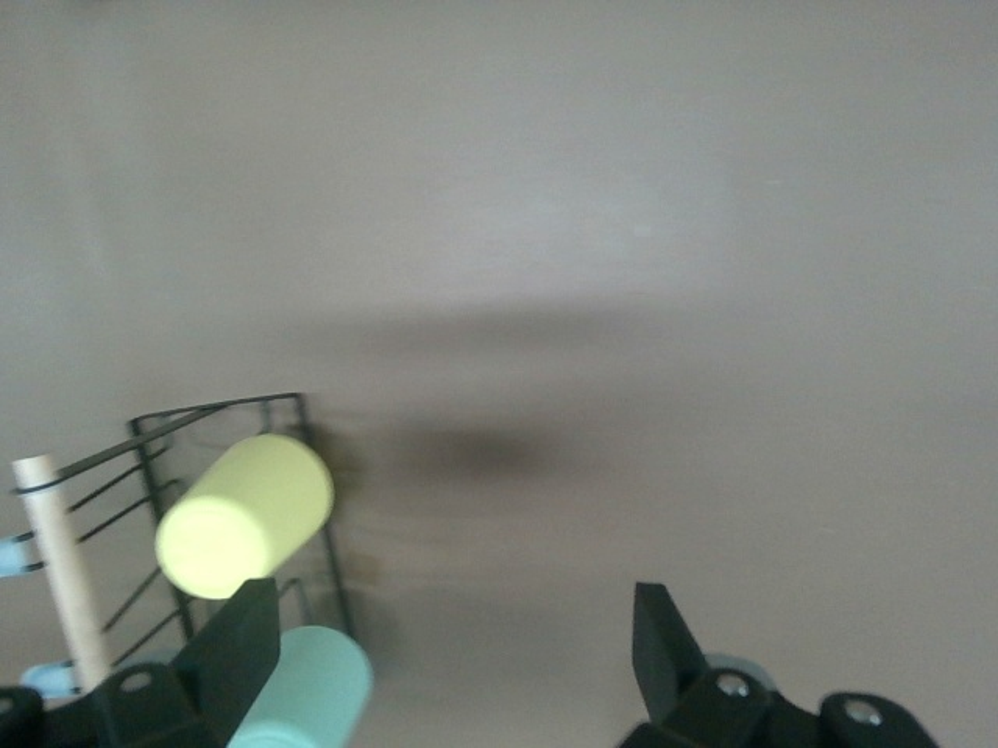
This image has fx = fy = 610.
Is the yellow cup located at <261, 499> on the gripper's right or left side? For the yellow cup located at <261, 499>, it's left.
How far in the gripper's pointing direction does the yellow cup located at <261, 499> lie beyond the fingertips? That'd be 16.8 cm.
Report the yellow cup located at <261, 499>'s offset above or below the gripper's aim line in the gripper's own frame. It's 2.8 cm down in the gripper's frame.
